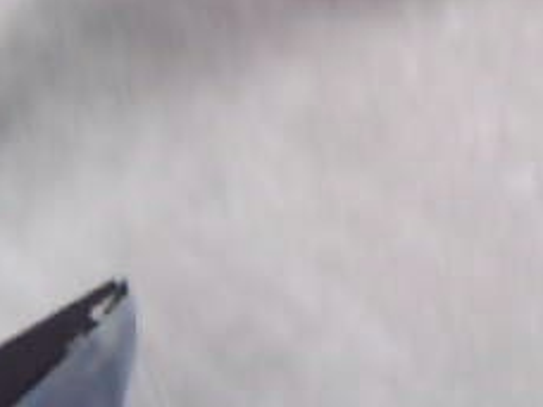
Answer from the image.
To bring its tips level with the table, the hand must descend 14.0 inches.
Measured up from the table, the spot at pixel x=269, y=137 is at 0.0 inches.
